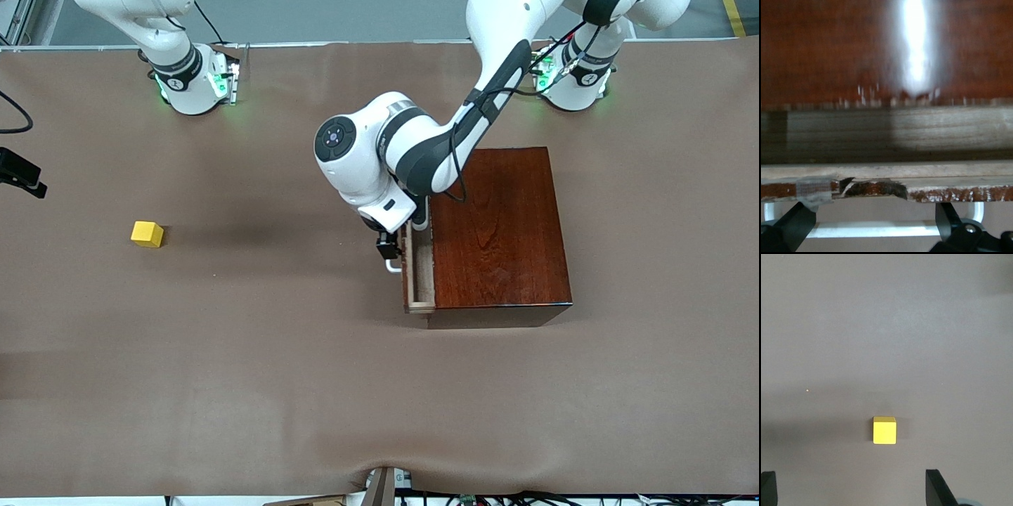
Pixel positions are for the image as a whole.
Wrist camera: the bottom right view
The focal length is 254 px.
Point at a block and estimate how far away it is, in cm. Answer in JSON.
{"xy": [884, 431], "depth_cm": 54.0}
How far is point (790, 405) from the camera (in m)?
0.589
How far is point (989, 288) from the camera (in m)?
0.547
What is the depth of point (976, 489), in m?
0.607
